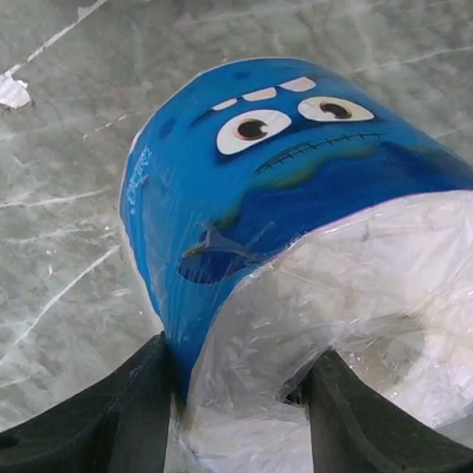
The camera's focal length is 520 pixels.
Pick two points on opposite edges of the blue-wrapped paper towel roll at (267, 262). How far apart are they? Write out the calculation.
True span ≈ 13.4 cm
Edges: (128, 159), (464, 409)
Apparent span = √((464 - 128)² + (409 - 159)²) = 419 px
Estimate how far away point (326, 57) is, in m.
0.214
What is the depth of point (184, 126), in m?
0.158
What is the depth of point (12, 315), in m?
0.241
